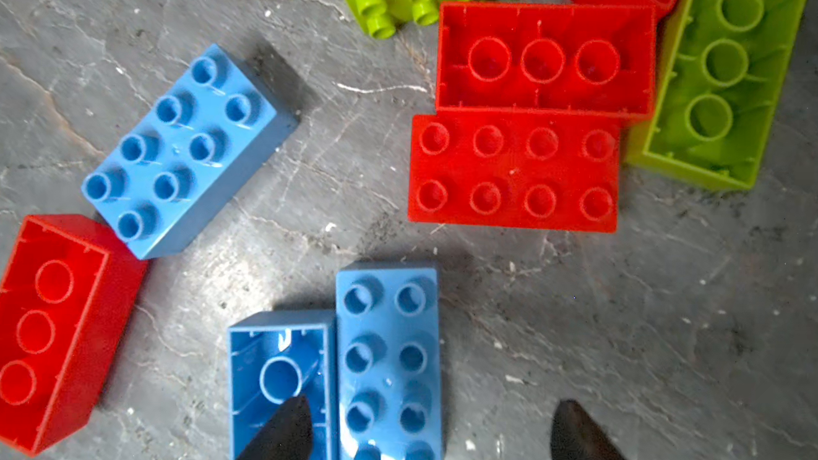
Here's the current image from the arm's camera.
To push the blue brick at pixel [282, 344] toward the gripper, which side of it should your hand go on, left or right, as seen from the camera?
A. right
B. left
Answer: B
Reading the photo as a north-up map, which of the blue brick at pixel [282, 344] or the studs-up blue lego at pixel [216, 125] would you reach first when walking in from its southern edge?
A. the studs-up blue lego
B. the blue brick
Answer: B
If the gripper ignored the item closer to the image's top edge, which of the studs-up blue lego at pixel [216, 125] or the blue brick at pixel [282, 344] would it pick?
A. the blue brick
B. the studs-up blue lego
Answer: A
